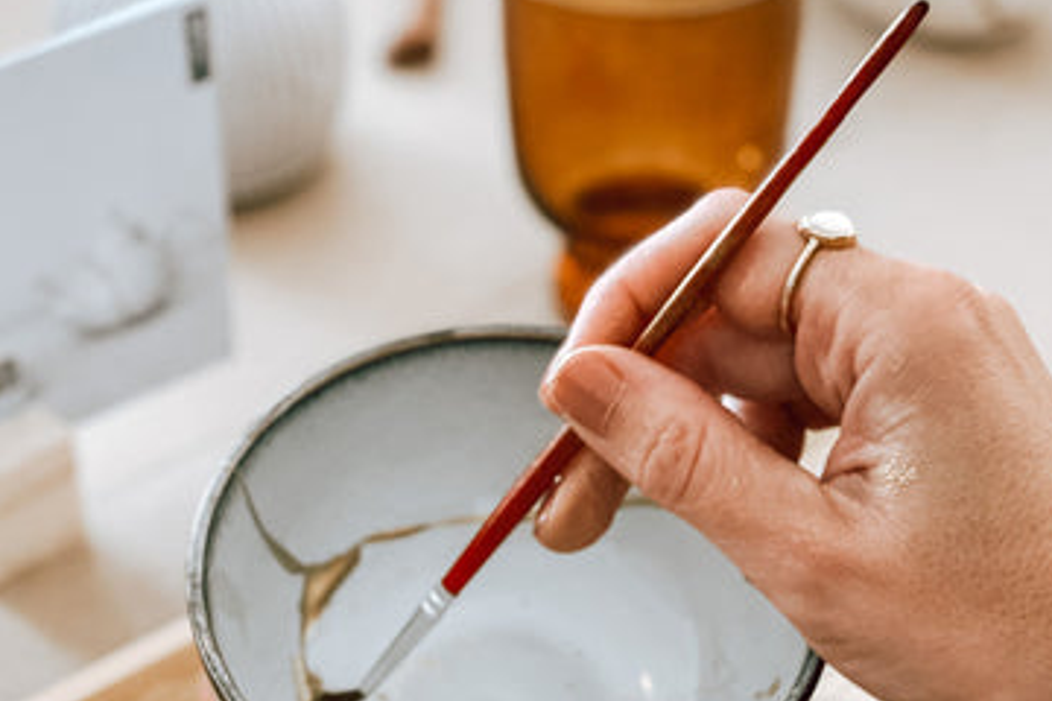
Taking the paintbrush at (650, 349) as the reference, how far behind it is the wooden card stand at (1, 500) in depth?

Approximately 112 mm.

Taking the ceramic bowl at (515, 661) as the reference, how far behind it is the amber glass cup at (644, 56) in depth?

Approximately 93 mm.

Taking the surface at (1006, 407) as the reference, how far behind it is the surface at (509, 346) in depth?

Approximately 82 mm.

